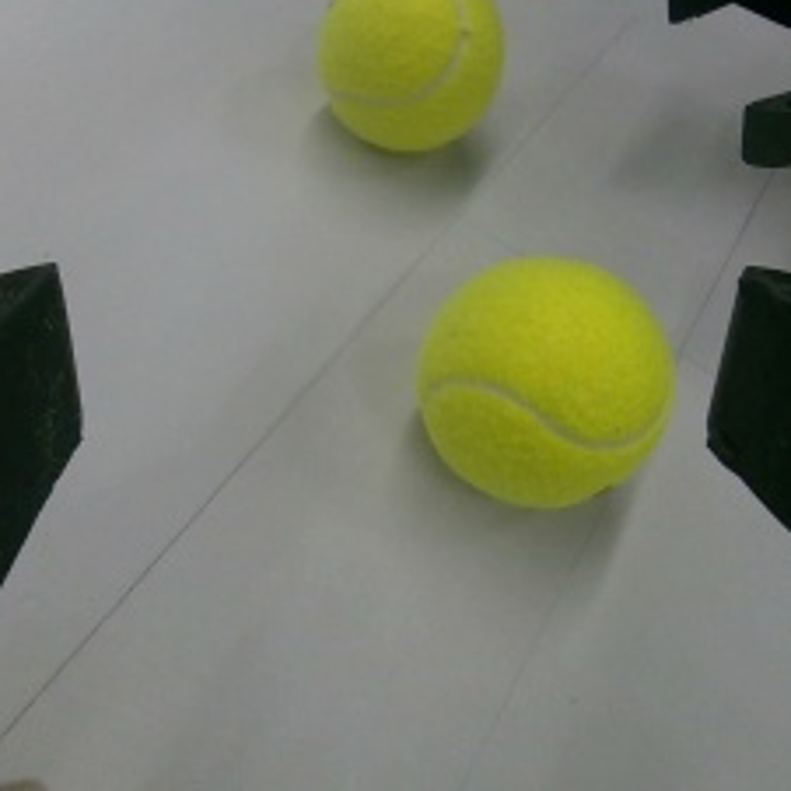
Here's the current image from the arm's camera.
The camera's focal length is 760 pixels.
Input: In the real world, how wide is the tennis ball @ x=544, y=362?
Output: About 62 mm
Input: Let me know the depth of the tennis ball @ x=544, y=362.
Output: About 175 mm
